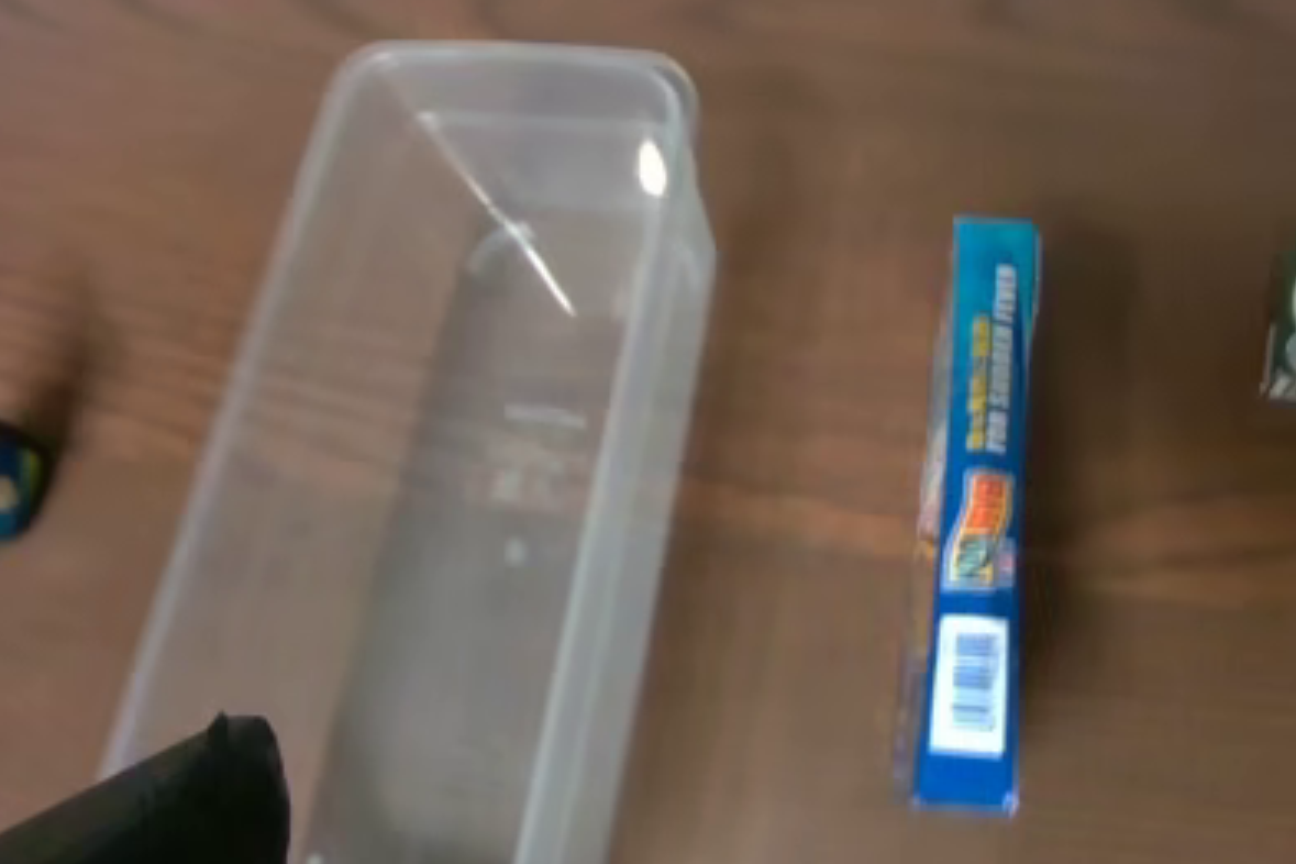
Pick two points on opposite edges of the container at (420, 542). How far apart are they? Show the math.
Physical size ~ 14.9 cm
Edges: (198, 484), (658, 572)
Size in pixels = sqrt((658 - 198)**2 + (572 - 484)**2) = 468 px
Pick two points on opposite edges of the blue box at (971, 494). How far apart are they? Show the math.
Physical size ~ 16.7 cm
Edges: (958, 804), (983, 218)
Size in pixels = sqrt((983 - 958)**2 + (804 - 218)**2) = 587 px
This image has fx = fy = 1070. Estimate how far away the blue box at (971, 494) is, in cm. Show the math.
Depth = focal length * physical size / size in pixels = 1070 * 16.7 / 587 = 30.4 cm
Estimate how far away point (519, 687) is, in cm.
39.6
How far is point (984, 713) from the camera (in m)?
0.275
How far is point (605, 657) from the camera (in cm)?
35.0
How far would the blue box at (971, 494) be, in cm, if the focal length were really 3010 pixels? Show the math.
Depth = focal length * physical size / size in pixels = 3010 * 16.7 / 587 = 85.6 cm
